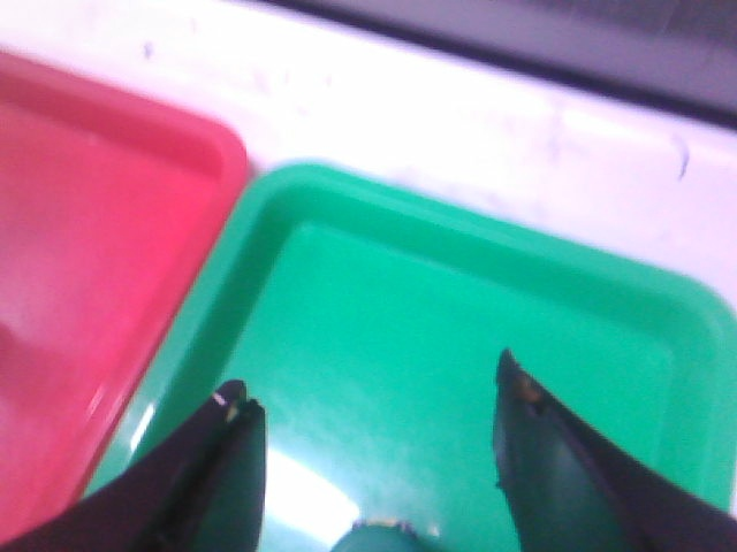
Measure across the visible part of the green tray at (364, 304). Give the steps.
Actual span ≈ 15.0 cm
Edges: (401, 519), (494, 220)
Apparent span = sqrt((494 - 401)^2 + (519 - 220)^2) = 313 px
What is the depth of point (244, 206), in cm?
30.3
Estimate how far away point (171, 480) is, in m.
0.077
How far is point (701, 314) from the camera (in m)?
0.265
